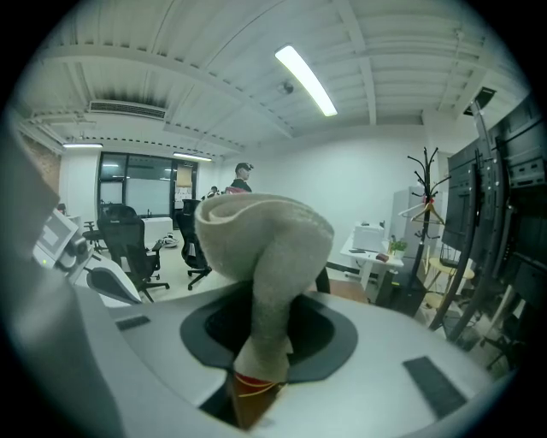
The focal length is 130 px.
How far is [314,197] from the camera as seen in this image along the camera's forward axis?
2439 millimetres

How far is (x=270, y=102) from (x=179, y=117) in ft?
6.33

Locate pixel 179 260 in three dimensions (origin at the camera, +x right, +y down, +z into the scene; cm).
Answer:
(-179.2, 83.8, 207.5)

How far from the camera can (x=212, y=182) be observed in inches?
166.02

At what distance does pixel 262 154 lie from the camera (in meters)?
3.21

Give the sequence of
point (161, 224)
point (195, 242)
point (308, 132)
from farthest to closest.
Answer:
point (161, 224), point (308, 132), point (195, 242)

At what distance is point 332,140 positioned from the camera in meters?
2.13

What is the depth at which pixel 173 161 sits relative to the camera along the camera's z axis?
341.3cm

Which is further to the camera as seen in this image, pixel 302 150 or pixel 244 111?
pixel 302 150

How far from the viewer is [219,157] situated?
4204 mm

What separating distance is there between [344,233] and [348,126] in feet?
6.71

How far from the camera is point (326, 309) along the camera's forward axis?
62mm

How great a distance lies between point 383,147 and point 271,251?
268.0 cm

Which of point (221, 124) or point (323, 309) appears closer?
point (323, 309)

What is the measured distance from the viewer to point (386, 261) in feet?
2.91

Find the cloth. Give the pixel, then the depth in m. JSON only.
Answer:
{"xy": [265, 249], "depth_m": 0.081}

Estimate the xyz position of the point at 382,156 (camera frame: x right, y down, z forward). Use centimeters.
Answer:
(182.8, -99.6, 163.3)

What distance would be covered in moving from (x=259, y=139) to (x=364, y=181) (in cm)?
278.1
